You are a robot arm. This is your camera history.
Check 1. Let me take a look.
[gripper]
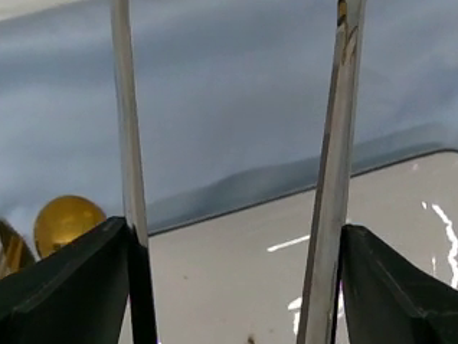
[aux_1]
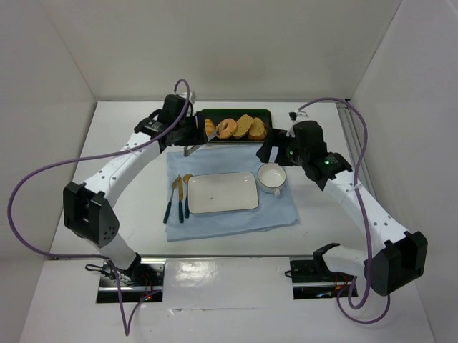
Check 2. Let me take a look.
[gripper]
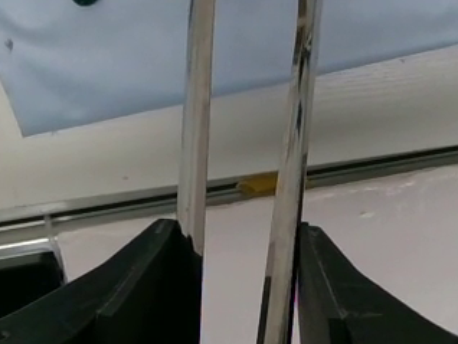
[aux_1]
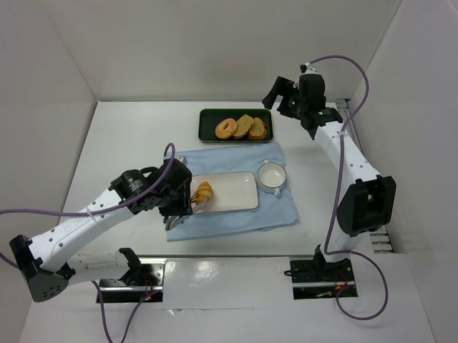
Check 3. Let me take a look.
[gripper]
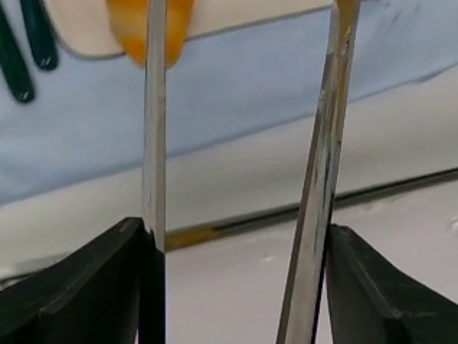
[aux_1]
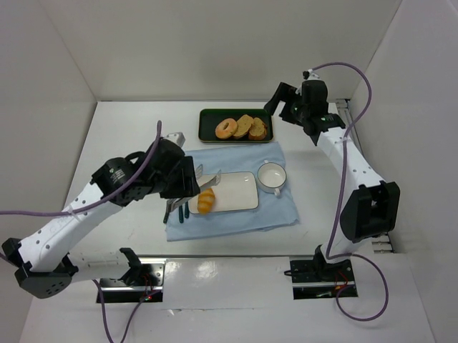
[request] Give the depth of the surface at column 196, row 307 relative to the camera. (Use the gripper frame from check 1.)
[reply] about 33.9 cm
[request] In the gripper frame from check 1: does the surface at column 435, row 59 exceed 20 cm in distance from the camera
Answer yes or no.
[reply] yes
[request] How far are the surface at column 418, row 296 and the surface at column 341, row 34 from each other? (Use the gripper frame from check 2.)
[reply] about 21.3 cm
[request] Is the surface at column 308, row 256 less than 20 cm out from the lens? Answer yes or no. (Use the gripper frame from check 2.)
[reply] yes
